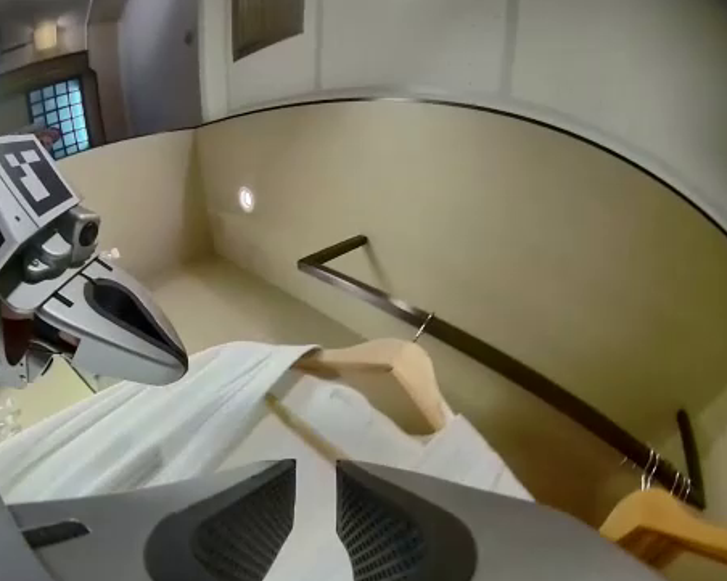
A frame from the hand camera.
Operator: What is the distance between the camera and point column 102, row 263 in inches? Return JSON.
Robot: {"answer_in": 5.0}
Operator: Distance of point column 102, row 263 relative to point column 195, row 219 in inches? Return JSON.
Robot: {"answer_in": 40.8}
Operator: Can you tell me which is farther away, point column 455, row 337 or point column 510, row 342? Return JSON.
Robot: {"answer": "point column 510, row 342"}
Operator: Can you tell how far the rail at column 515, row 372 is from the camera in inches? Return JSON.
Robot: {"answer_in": 11.0}
